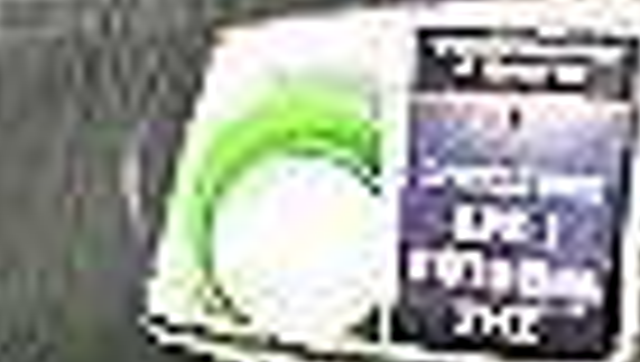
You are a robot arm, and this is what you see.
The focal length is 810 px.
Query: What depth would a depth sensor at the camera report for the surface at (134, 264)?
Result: 90.4 centimetres.
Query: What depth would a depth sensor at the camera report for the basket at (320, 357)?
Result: 59.8 centimetres.
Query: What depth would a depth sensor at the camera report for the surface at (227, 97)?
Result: 73.0 centimetres.
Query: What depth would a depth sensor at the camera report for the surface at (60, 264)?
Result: 94.9 centimetres.
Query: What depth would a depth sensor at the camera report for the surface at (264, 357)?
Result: 64.1 centimetres.
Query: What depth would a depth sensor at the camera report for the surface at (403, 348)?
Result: 56.0 centimetres.
